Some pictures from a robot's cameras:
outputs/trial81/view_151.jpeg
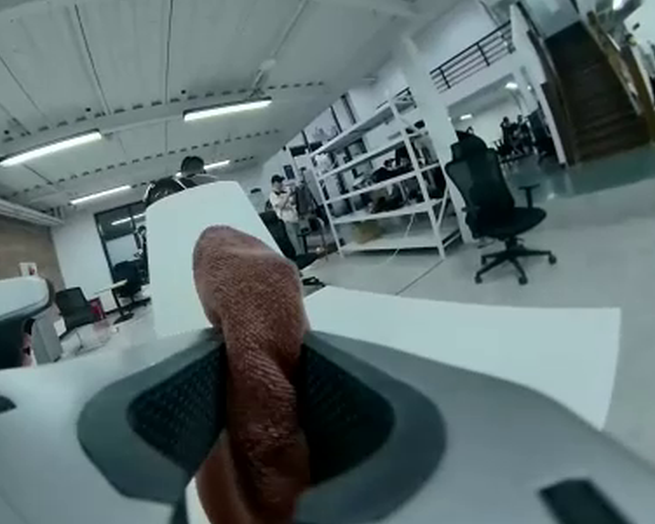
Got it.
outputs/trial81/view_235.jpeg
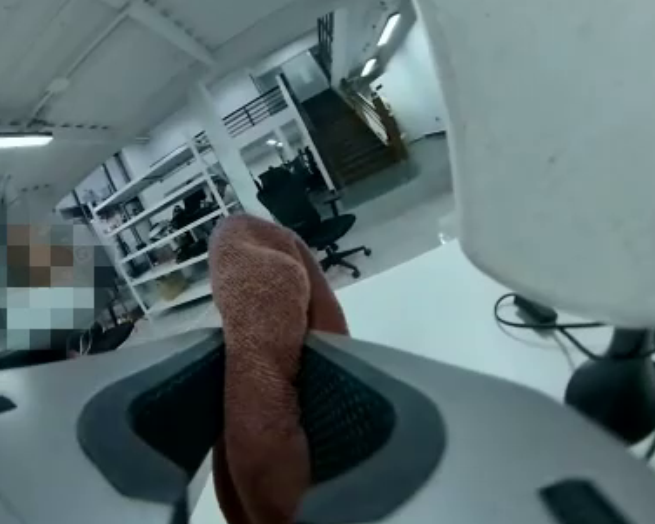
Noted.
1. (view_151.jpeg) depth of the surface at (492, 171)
Roughly 2.07 m.
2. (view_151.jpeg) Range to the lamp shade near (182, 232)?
Roughly 0.27 m.
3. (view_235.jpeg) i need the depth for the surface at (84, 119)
Roughly 1.99 m.
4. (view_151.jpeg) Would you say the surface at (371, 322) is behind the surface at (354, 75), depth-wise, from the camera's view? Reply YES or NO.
NO.
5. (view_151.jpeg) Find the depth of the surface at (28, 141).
Roughly 1.57 m.
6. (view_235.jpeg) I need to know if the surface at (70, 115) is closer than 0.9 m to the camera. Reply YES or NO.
NO.
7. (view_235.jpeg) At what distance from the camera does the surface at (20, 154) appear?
Roughly 1.61 m.
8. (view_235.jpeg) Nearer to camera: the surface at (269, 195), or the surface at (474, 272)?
The surface at (474, 272).
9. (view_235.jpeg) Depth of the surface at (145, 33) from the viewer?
Roughly 1.41 m.
